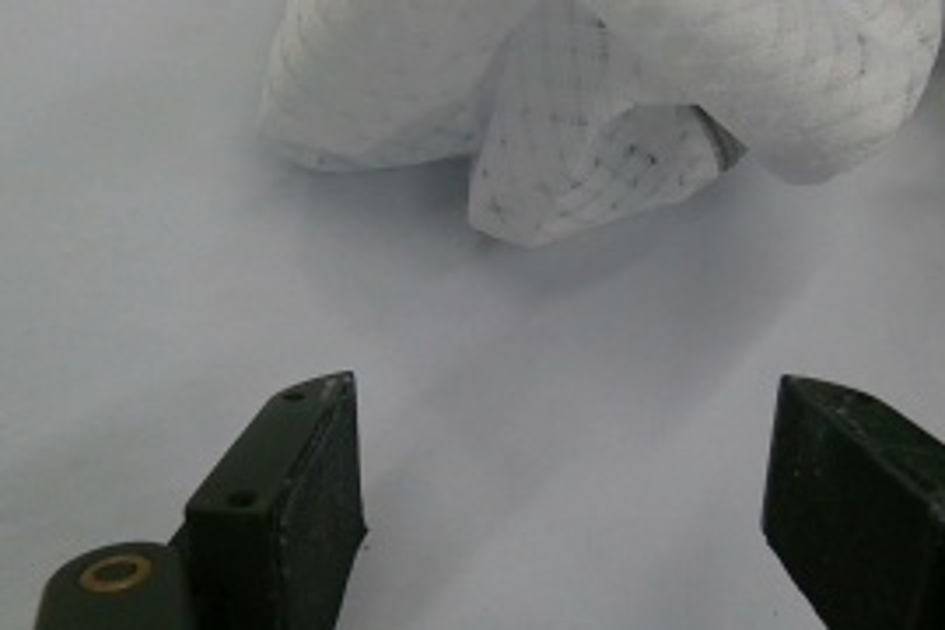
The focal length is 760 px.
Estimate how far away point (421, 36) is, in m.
0.13
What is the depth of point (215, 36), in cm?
17.0
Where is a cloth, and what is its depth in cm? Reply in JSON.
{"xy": [607, 96], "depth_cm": 13.1}
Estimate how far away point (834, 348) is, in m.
0.19
